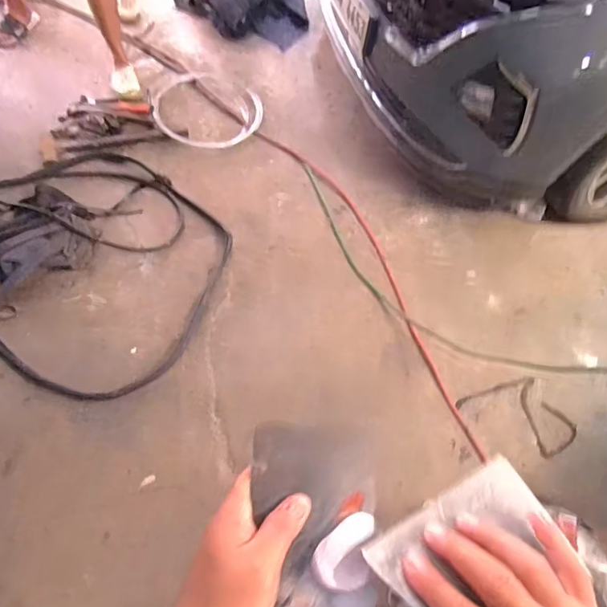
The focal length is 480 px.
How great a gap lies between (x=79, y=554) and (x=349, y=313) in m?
1.191

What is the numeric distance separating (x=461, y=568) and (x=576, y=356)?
5.776ft

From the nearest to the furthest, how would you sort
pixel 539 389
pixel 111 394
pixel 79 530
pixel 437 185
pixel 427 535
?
pixel 427 535
pixel 79 530
pixel 111 394
pixel 539 389
pixel 437 185

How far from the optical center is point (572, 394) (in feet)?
5.676

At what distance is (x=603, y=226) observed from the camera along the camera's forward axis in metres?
2.210

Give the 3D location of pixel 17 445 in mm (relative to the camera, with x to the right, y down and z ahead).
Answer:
(-919, 456, 1436)

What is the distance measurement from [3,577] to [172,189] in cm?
151.6

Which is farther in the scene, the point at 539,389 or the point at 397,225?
the point at 397,225

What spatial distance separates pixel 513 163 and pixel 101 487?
1853mm

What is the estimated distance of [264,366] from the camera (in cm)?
164.5

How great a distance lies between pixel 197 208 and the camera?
1968 millimetres

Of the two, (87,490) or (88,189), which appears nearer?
(87,490)

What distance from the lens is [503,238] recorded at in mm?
2073

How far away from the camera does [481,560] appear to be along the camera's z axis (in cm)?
28.8

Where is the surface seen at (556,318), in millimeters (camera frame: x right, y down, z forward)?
(972, 68, 1897)

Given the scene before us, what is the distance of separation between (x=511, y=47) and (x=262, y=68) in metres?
1.263

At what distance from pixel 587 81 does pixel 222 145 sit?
141.3cm

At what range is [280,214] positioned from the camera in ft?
6.595

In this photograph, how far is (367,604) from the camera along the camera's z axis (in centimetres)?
32.6

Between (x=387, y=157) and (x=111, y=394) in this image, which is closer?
(x=111, y=394)

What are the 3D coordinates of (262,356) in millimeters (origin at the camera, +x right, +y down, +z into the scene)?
(-147, 195, 1664)

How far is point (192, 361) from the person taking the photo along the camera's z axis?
162.2 cm

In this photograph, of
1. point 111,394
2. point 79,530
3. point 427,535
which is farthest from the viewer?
point 111,394
